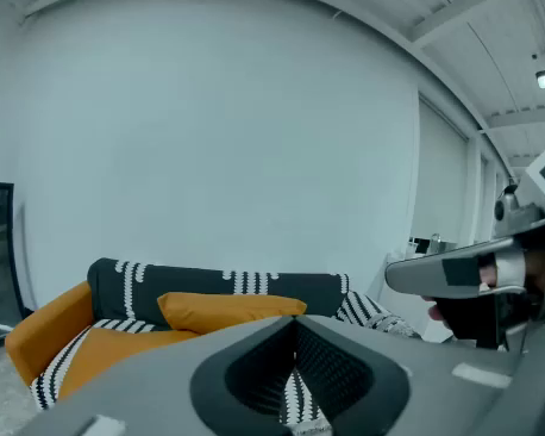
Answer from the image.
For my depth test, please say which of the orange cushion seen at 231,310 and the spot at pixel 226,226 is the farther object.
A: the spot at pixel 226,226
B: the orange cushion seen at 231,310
A
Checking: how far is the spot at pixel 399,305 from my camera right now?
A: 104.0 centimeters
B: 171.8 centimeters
A
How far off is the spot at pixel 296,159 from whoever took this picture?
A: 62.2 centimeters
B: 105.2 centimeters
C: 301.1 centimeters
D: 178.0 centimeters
B
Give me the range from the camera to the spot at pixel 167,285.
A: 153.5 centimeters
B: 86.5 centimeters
B
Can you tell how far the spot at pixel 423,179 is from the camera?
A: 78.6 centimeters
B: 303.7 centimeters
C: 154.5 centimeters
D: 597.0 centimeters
C
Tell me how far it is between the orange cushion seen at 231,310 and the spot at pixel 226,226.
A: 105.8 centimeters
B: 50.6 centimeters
B
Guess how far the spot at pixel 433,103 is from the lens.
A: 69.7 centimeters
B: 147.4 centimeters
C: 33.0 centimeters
B
